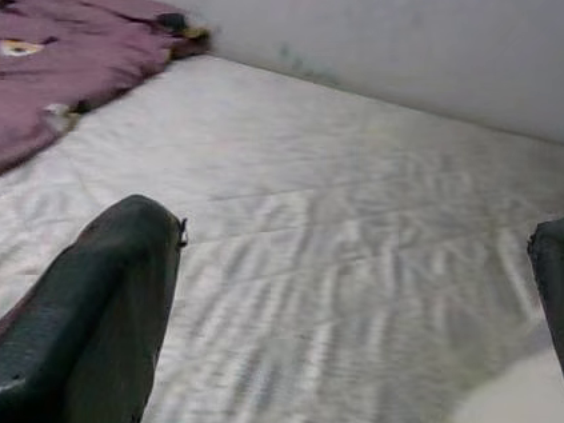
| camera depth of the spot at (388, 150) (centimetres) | 106.5 |
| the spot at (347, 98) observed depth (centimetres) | 126.6 |
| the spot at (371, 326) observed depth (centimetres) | 64.6 |
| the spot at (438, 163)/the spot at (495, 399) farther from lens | spot at (438, 163) |
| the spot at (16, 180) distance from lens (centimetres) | 77.9 |
